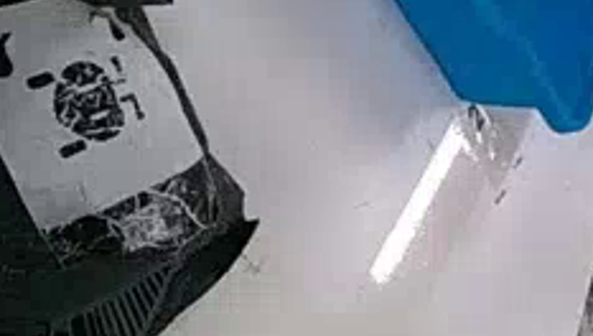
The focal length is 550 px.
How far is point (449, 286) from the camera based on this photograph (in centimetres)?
32.7

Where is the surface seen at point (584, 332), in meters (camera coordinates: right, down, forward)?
(1.026, 0.588, 1.905)

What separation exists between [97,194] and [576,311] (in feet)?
1.270

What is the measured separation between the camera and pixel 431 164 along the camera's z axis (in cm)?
32.9

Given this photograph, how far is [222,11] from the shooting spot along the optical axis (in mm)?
251

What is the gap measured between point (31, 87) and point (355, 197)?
0.556 feet

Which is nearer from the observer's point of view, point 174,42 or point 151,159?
point 151,159

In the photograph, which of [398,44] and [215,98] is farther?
[398,44]

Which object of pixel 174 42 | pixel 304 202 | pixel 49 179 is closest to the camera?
pixel 49 179

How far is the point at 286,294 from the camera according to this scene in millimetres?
257

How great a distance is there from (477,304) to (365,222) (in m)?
0.108

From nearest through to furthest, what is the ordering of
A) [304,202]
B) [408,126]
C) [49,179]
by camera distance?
[49,179]
[304,202]
[408,126]

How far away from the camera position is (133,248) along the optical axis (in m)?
0.172

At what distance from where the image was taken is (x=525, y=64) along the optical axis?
277 mm

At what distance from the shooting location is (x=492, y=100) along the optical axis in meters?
0.325

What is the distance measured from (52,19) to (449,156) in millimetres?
245

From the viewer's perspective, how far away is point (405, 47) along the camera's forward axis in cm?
32.4

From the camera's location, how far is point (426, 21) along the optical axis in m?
0.310

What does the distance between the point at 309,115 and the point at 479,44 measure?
0.103m

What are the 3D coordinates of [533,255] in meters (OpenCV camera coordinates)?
(0.171, 0.064, 0.388)

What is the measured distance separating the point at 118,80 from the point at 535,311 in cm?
33.2

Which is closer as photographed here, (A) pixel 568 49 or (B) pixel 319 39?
(B) pixel 319 39

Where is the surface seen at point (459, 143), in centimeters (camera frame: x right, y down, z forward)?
(10.5, -1.6, 34.7)
